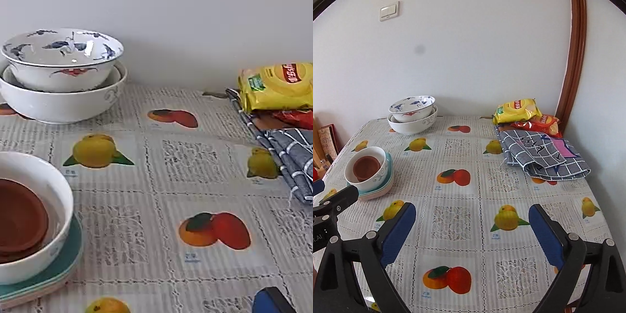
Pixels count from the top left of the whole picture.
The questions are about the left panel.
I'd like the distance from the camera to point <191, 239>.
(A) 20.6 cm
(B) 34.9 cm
B
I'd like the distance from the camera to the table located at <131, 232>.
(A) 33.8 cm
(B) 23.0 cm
A
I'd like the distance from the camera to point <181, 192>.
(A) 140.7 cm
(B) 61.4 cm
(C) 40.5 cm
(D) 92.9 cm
C
